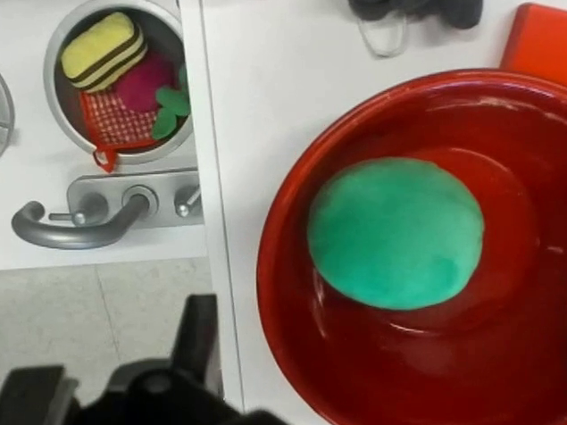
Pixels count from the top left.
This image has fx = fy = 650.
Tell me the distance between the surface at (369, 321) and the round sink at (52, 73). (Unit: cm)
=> 49.5
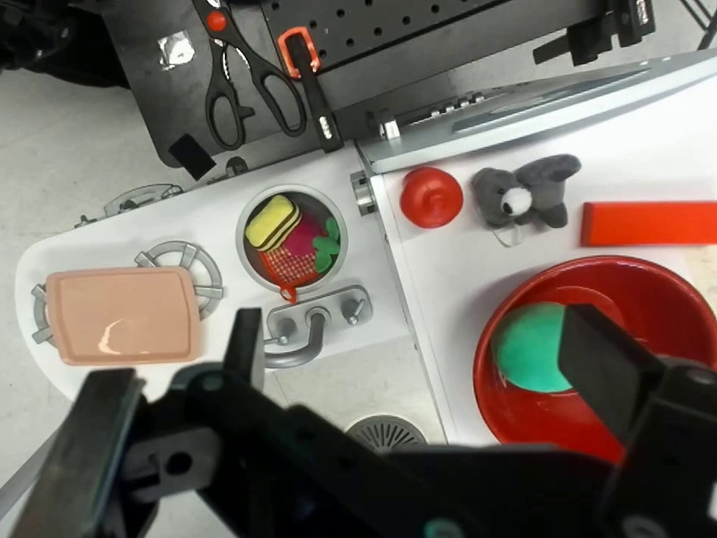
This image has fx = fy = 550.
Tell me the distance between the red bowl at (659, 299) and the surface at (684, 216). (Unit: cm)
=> 6.2
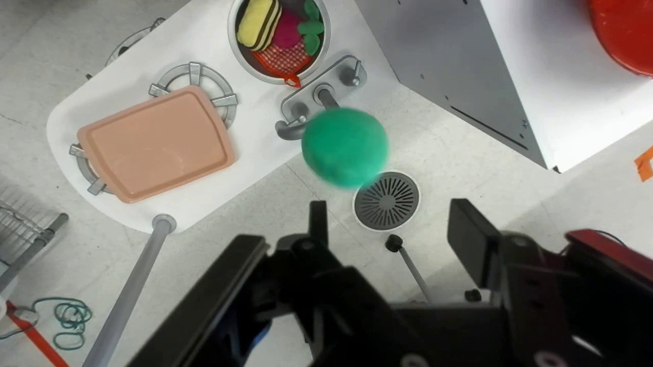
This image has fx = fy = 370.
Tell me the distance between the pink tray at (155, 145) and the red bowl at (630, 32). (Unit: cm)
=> 61.4
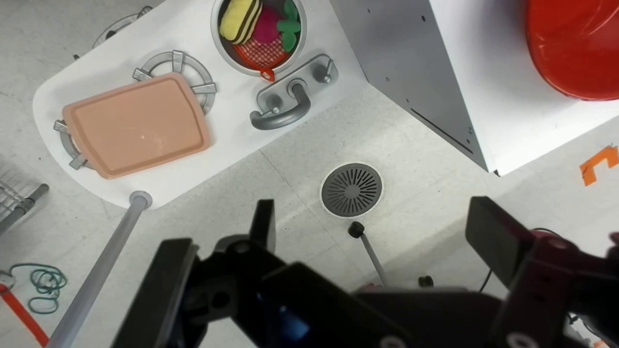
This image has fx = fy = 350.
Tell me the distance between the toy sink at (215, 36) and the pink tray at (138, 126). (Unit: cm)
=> 21.0
